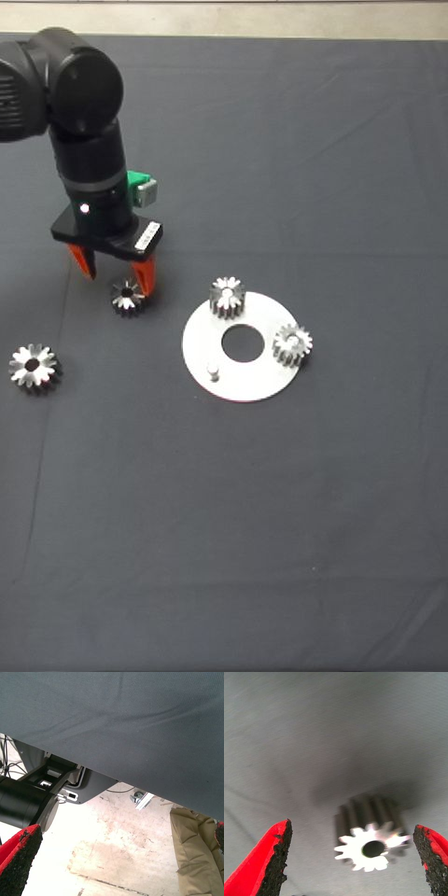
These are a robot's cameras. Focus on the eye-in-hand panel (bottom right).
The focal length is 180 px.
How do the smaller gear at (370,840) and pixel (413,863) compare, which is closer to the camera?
The smaller gear at (370,840)

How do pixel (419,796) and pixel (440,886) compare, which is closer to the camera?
Pixel (440,886)

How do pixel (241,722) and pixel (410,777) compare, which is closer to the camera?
Pixel (241,722)

